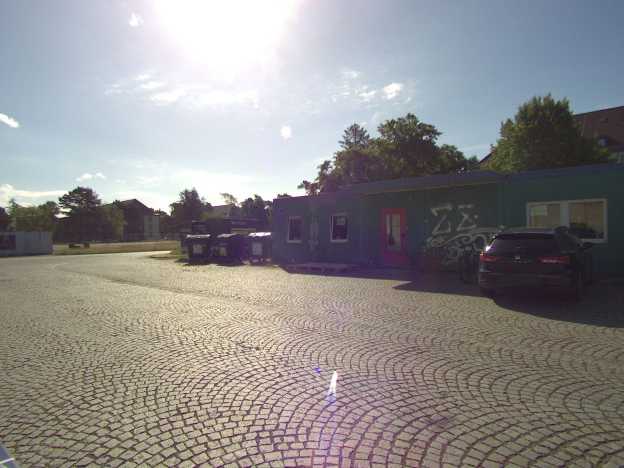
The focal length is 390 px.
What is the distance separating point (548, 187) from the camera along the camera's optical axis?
11566 millimetres

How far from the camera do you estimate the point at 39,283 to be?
42.2 feet

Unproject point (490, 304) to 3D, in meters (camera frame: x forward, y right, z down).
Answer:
(7.89, 3.47, 1.33)

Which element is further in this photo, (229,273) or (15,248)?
(15,248)

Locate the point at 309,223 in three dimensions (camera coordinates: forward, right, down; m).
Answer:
(16.98, -0.13, -0.46)

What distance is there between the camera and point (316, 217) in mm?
16812

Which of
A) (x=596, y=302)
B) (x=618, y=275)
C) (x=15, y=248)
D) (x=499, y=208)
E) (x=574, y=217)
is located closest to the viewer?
(x=596, y=302)

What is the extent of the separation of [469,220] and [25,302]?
12681 millimetres

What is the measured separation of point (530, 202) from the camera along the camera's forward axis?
11944 millimetres

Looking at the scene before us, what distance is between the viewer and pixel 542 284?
288 inches

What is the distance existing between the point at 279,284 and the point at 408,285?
368 centimetres

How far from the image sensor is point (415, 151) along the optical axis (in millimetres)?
39571

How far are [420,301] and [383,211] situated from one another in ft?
22.8

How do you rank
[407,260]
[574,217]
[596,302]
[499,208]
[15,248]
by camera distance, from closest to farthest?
[596,302], [574,217], [499,208], [407,260], [15,248]

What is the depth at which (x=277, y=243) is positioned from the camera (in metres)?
18.1

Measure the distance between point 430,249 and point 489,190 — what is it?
2.57m

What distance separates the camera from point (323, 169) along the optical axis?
4040 centimetres

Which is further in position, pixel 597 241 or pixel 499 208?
pixel 499 208

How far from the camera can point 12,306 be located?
8301mm

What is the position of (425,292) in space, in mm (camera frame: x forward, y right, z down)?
(9329, 2634, 1332)

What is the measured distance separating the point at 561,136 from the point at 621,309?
1258 inches

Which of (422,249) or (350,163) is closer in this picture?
(422,249)

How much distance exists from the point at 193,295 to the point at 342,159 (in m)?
31.8
